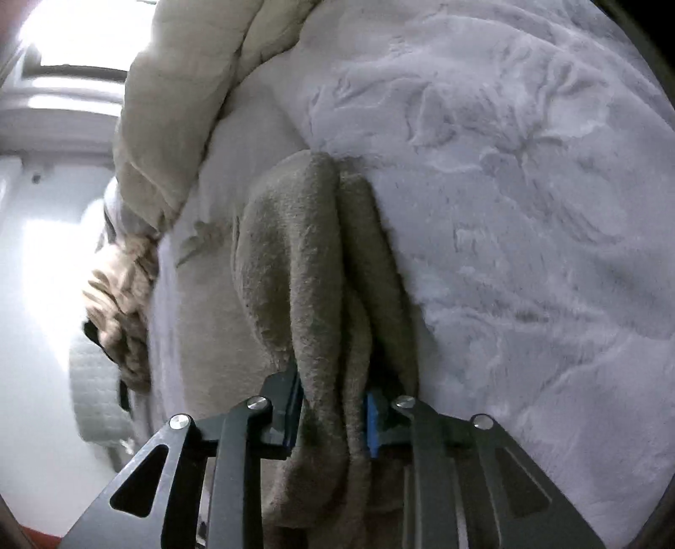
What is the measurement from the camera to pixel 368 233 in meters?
0.098

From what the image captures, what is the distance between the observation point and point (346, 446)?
81mm

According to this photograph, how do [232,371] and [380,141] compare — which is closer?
[380,141]

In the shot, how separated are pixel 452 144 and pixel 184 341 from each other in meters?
0.230

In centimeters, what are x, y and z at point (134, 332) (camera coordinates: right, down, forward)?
(-64.7, 14.9, 65.9)

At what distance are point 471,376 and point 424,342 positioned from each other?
22 mm

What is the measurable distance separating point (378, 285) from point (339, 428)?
2.13 inches

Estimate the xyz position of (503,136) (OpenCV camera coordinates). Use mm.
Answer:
(57, -50, 61)

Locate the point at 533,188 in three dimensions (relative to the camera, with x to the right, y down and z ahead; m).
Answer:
(0.061, -0.030, 0.057)

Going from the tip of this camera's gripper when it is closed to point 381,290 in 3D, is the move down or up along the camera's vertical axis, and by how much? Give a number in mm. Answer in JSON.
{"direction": "up", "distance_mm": 35}

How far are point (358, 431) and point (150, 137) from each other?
38.1cm

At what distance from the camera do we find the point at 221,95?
240mm

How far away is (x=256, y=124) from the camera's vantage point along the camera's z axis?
0.674 feet

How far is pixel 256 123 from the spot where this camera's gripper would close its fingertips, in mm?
220

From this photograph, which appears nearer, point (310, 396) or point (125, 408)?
point (310, 396)

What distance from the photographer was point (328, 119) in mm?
122

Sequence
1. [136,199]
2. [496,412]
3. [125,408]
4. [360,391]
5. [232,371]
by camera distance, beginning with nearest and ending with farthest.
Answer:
[496,412] < [360,391] < [232,371] < [136,199] < [125,408]

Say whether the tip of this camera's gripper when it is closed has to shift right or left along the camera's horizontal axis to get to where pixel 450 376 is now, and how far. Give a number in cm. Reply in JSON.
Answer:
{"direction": "right", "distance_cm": 4.0}

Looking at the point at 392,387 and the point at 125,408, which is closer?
the point at 392,387

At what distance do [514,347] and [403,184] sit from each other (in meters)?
0.071

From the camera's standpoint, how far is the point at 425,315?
0.090 m

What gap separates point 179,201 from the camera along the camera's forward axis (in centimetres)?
36.2

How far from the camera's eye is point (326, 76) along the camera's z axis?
12.6cm

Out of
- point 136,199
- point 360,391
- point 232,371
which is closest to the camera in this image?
point 360,391

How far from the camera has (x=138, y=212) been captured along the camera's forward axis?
1.272 feet

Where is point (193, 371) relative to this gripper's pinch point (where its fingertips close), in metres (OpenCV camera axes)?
(-0.110, 0.030, 0.046)

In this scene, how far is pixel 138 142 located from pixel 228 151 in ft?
0.484
